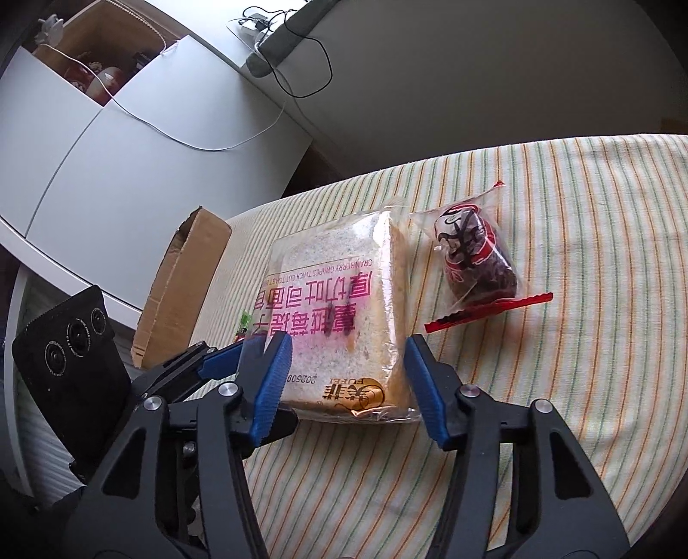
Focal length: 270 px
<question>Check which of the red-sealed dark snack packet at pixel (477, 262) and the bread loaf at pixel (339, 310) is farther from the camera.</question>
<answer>The more distant is the bread loaf.</answer>
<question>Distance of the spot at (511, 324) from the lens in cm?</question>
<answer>Around 10.0 centimeters.</answer>
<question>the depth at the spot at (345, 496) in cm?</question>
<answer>Estimated at 10.5 centimeters.</answer>
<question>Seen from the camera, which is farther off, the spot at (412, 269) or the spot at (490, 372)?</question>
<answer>The spot at (412, 269) is the farther one.</answer>
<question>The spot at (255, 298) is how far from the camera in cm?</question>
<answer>The spot at (255, 298) sits about 24.6 centimeters away.</answer>
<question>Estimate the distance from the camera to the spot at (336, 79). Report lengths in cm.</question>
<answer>The camera is 48.3 centimeters from the spot at (336, 79).</answer>
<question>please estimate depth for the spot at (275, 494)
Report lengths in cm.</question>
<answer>Close to 12.6 centimeters.</answer>
